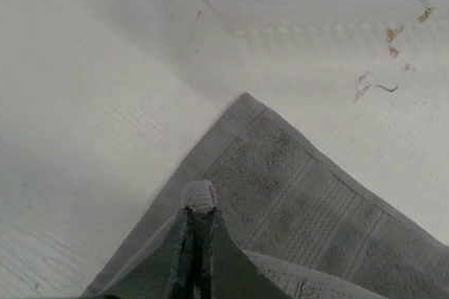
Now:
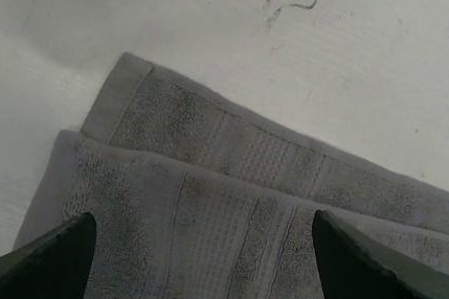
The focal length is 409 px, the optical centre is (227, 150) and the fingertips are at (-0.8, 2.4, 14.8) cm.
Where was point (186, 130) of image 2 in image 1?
[279, 162]
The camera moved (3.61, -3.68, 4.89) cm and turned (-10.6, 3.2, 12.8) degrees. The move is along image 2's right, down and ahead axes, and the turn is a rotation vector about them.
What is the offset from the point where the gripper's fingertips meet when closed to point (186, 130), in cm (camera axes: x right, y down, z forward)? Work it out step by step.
Same point in image 1: (279, 162)
Lens distortion: small
With the camera's turn undone = (279, 162) rotated by (10.6, -3.2, -12.8) degrees = (250, 77)
Parallax in x = 250 - 186 = 64 px
Pixels from centre = 250 - 227 = 23 px
Depth = (focal length * move right - pixels from centre * move ahead) / parallax = (409 * 3.61 - 23 * 4.89) / 64 = (1476.49 - 112.47) / 64 = 1364.02 / 64 = 21.3 cm
Right of the camera = (x - centre x) * depth / focal length = (186 - 227) * 21.3 / 409 = -2.1 cm
Down from the camera = (y - centre y) * depth / focal length = (130 - 150) * 21.3 / 409 = -1.0 cm
From the fingertips = (right, down, depth) - fingertips = (-2.1, -1.0, 21.3) - (-0.8, 2.4, 14.8) = (-1.3, -3.4, 6.5) cm
Would the fingertips close on that exact spot? no
